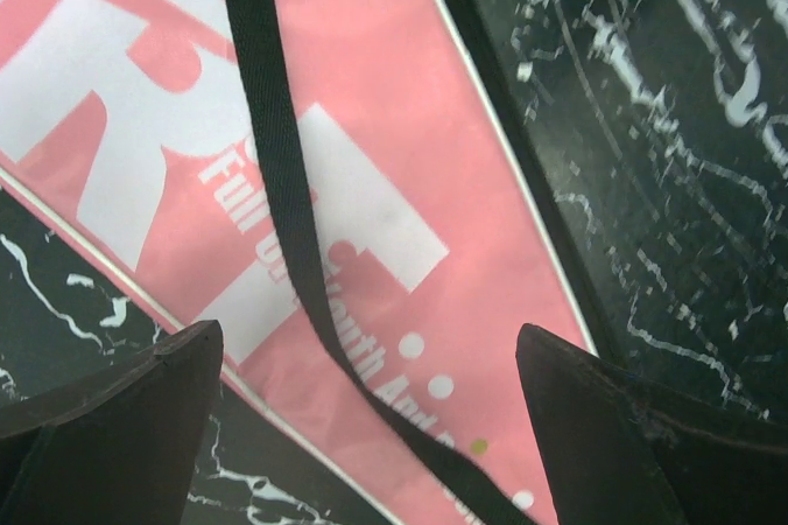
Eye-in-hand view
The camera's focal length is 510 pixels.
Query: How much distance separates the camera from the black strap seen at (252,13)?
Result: 7.4 inches
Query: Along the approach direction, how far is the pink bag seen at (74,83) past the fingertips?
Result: 3.7 inches
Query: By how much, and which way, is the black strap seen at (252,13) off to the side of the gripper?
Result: 1.7 inches left
